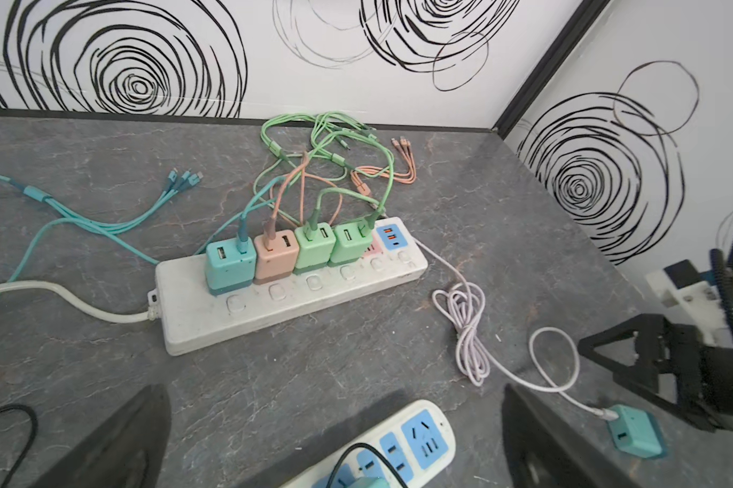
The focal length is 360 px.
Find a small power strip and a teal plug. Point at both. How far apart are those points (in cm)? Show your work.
Small power strip: pixel (415, 440), depth ~ 31.0 cm
Teal plug: pixel (632, 429), depth ~ 39.2 cm
Gap in the image plane ~ 26.1 cm
Depth gap = 39.2 - 31.0 = 8.2 cm
Distance = sqrt(gap in the image plane**2 + depth gap**2) = sqrt(26.1**2 + 8.2**2) = 27.4 cm
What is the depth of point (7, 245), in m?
0.336
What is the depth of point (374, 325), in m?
0.404
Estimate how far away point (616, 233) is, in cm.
67.6
